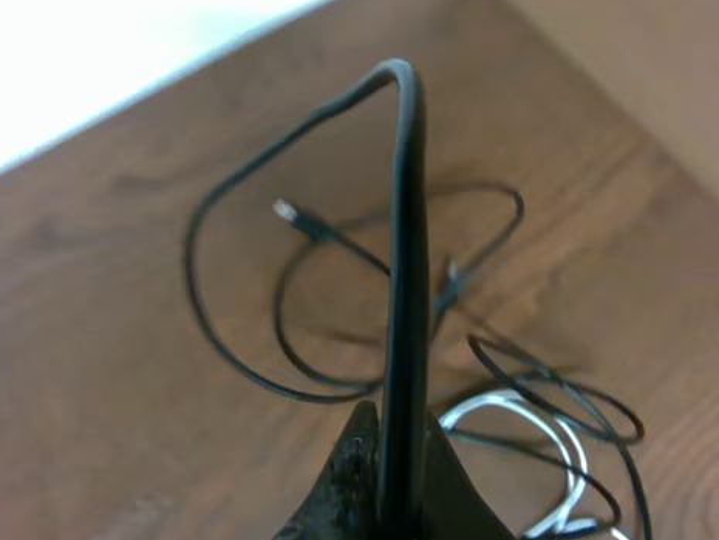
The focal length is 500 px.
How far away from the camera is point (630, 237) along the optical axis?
1.266 ft

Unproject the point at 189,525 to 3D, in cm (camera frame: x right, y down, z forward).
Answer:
(-11.1, 16.6, 32.9)

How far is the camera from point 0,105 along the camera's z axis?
38.4 cm

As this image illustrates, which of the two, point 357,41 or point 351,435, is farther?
point 357,41

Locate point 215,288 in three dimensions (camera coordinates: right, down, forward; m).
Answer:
(-0.109, 0.014, 0.386)

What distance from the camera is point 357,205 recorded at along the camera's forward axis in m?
0.406

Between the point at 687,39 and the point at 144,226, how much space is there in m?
0.432

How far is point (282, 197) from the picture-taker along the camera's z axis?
0.411m

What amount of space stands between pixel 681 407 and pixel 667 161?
0.662 feet

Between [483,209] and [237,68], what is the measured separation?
0.840 feet

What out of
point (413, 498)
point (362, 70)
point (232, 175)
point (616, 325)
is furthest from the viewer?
point (362, 70)

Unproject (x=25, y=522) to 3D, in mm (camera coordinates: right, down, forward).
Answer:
(-218, 165, 334)

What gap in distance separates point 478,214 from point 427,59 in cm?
16.1

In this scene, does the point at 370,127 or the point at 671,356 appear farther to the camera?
the point at 370,127

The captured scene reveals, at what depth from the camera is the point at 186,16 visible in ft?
1.364

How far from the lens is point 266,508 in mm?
331

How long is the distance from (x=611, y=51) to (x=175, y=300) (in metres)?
0.407

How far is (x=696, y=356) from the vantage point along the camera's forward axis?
351mm

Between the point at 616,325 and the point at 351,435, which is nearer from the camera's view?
the point at 351,435

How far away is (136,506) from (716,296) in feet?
1.443

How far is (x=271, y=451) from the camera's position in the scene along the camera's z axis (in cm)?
34.3

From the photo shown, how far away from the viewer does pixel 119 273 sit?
1.290 feet

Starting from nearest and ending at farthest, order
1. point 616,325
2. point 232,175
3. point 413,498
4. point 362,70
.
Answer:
point 413,498
point 616,325
point 232,175
point 362,70
